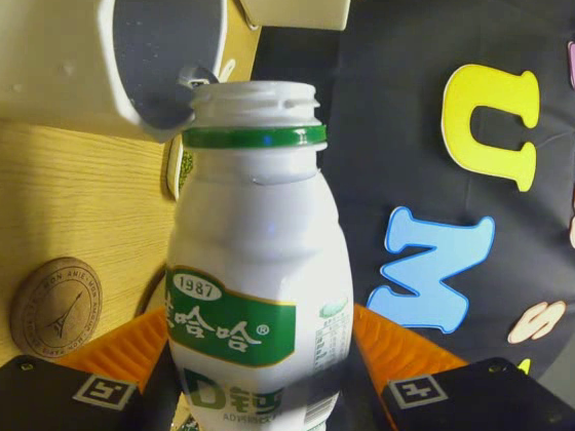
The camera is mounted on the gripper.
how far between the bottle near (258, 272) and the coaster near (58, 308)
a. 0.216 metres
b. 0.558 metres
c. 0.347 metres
a
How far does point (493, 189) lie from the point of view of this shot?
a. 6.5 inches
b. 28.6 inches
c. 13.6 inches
b
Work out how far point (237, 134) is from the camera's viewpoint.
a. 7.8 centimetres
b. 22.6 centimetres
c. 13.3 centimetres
a
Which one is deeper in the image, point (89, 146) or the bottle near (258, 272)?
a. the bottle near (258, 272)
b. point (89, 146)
b
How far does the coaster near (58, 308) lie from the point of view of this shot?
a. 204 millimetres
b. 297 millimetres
a
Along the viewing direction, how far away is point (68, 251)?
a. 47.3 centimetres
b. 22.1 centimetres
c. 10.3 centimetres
b
